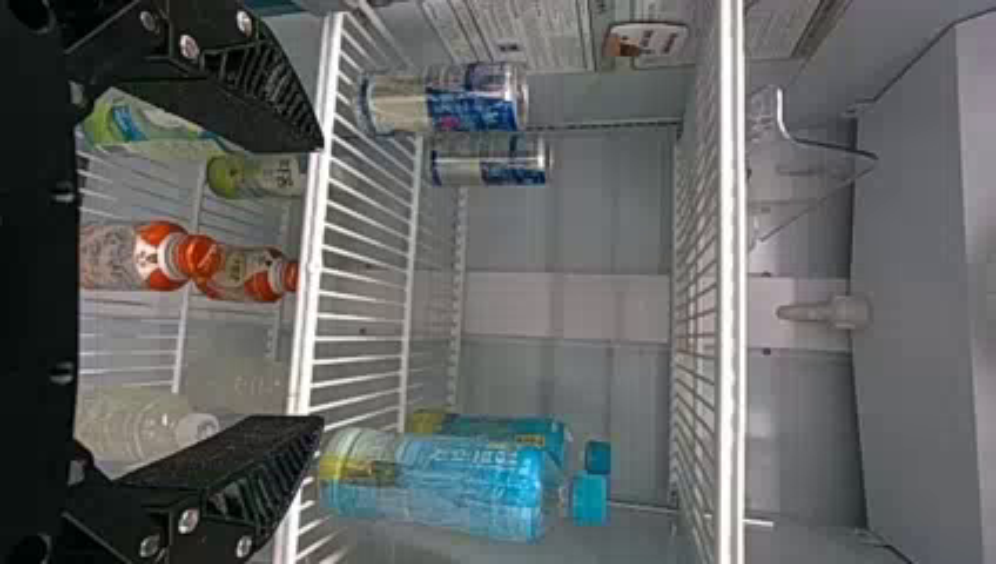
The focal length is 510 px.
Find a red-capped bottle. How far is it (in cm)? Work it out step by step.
Position in the image: (137, 254)
Edge pixels: (150, 222), (150, 290)
Apparent size = 290 - 222 = 68 px
Actual size ~ 6.0 cm
Distance = focal length * actual size / apparent size = 510 * 6.0 / 68 = 45.0 cm
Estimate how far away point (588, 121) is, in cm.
63.8
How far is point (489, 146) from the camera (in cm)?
53.1
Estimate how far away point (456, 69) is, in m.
0.384
